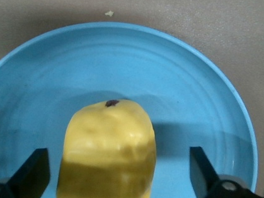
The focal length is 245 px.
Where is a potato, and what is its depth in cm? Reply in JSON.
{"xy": [108, 158], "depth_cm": 12.6}
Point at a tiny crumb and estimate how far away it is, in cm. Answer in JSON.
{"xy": [110, 13], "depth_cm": 16.3}
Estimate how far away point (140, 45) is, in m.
0.156
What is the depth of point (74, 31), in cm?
14.3
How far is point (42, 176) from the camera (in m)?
0.139
